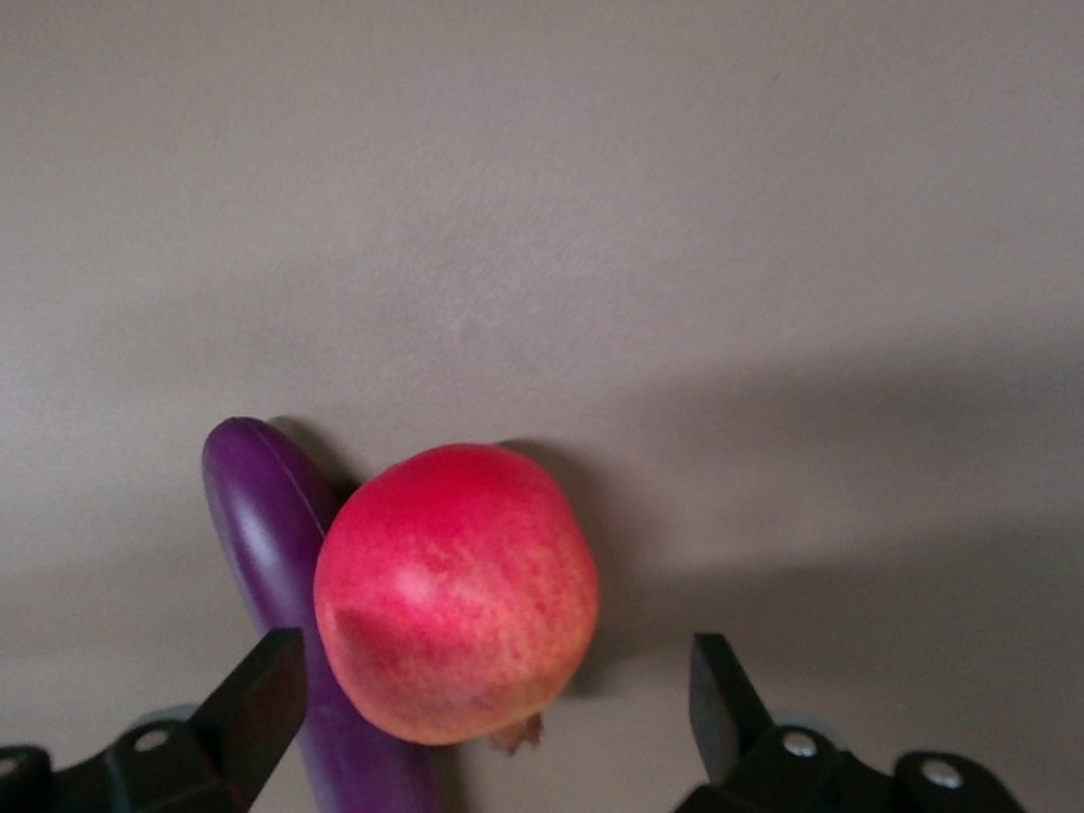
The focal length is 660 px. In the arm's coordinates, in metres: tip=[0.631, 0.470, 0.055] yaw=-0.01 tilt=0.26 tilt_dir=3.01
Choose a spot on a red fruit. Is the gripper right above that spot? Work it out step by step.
Red fruit: at (454, 593)
Going straight down, the gripper lands at: (503, 647)
Error right in the picture: about -0.006 m
Error up in the picture: about 0.018 m
Picture right, in the arm's axes = (cos(yaw), sin(yaw)) = (cos(-0.01), sin(-0.01)) = (1.000, -0.010)
Picture up, in the arm's axes = (-sin(yaw), cos(yaw)) = (0.010, 1.000)
Move = error right * picture right + error up * picture up = -0.006 * (1.000, -0.010) + 0.018 * (0.010, 1.000) = (-0.006, 0.018) m
Goal = tip + move = (0.631, 0.470) + (-0.006, 0.018) = (0.625, 0.488) m
Length of the move = sqrt((-0.006)^2 + 0.018^2) = 0.019 m
Lined up (within 0.02 m)? 0.019 < 0.02, so yes
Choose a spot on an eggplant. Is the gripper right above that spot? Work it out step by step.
Eggplant: at (271, 510)
Going straight down, the gripper lands at: (503, 647)
Error right in the picture: about -0.079 m
Error up in the picture: about 0.026 m
Picture right, in the arm's axes = (cos(yaw), sin(yaw)) = (cos(-0.01), sin(-0.01)) = (1.000, -0.010)
Picture up, in the arm's axes = (-sin(yaw), cos(yaw)) = (0.010, 1.000)
Move = error right * picture right + error up * picture up = -0.079 * (1.000, -0.010) + 0.026 * (0.010, 1.000) = (-0.079, 0.027) m
Goal = tip + move = (0.631, 0.470) + (-0.079, 0.027) = (0.552, 0.497) m
Length of the move = sqrt((-0.079)^2 + 0.027^2) = 0.083 m
Lined up (within 0.02 m)? 0.083 >= 0.02, so no
